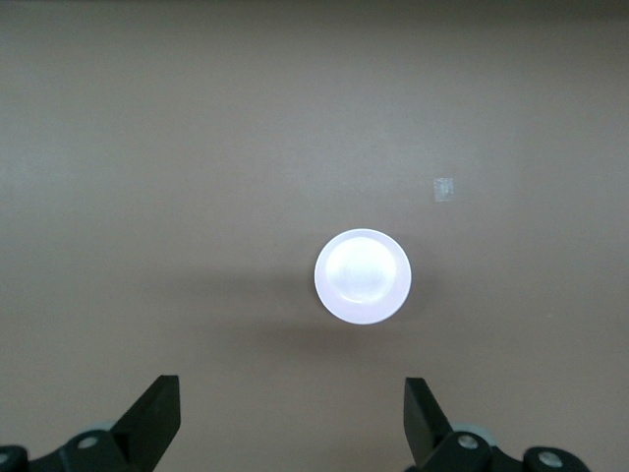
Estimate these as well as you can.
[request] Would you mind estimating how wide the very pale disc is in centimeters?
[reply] 12.2 centimetres
